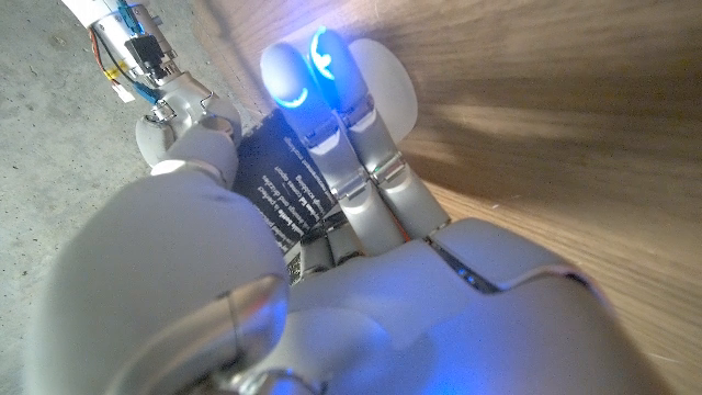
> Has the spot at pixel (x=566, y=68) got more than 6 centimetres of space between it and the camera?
Yes
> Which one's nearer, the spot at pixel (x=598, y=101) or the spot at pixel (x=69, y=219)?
The spot at pixel (x=598, y=101)
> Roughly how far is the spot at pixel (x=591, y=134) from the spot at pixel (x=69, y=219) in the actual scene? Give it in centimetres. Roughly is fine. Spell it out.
One hundred two centimetres
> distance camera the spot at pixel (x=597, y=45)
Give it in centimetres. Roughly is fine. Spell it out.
Seven centimetres
